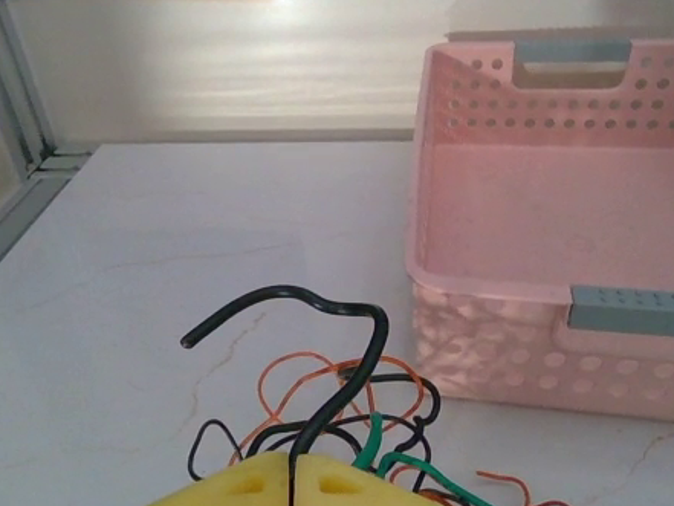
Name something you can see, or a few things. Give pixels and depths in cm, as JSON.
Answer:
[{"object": "table", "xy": [101, 355], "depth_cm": 33.5}, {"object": "pink basket", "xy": [590, 202], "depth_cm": 42.9}]

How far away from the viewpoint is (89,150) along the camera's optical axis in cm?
58.5

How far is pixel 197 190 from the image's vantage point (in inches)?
18.77

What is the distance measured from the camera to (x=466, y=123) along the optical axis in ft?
1.629

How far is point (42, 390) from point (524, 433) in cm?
25.1

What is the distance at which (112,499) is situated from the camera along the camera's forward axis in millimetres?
263

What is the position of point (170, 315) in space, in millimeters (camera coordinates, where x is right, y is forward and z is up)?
(-102, 359, -38)

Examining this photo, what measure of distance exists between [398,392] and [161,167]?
1.016ft

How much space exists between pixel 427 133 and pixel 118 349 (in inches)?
9.36

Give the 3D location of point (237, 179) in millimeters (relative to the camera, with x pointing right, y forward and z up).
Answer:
(-81, 487, 60)

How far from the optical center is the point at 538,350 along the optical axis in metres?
0.267

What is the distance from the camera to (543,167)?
0.470 metres

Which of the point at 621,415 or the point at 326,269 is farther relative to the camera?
the point at 326,269

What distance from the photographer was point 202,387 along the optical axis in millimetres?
314

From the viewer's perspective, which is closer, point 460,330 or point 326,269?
point 460,330

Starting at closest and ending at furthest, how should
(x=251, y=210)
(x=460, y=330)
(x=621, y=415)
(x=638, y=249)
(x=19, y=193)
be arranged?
(x=460, y=330) → (x=621, y=415) → (x=638, y=249) → (x=251, y=210) → (x=19, y=193)

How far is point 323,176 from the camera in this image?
0.484 metres

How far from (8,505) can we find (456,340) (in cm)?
21.8
